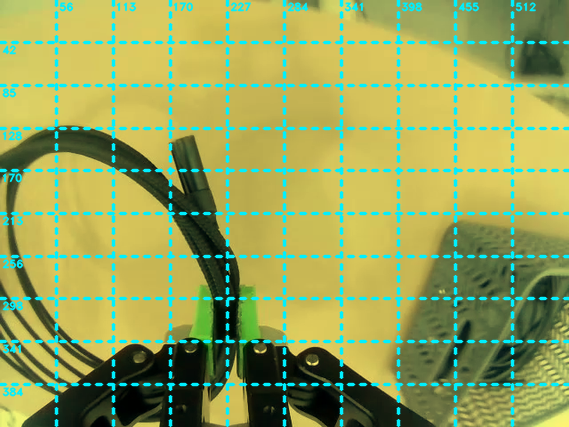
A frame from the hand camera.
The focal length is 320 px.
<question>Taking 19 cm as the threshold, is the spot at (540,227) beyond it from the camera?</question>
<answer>yes</answer>
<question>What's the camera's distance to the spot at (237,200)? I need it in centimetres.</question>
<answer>26.5 cm</answer>
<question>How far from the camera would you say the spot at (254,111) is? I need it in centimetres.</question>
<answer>24.2 cm</answer>
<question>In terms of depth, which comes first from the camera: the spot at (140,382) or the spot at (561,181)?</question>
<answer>the spot at (140,382)</answer>
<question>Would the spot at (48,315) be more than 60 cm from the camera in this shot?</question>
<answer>no</answer>
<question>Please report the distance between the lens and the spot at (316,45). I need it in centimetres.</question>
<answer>22.7 cm</answer>
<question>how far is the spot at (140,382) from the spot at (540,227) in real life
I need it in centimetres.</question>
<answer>41.5 cm</answer>
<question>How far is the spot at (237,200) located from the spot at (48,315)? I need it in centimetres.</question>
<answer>26.2 cm</answer>
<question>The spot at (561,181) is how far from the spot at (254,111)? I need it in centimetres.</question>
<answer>36.0 cm</answer>
